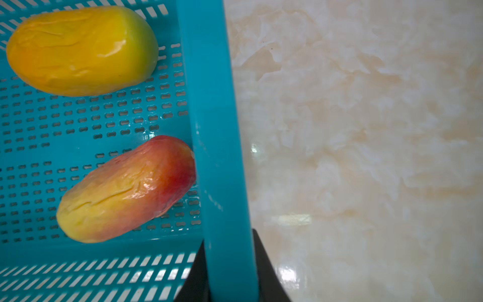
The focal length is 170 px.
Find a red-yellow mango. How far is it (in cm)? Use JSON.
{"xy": [125, 190], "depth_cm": 10.5}
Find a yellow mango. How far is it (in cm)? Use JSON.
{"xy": [81, 50], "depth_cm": 11.4}
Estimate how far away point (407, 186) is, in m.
0.162
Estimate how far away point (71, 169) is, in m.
0.172
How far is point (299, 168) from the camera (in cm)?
16.8
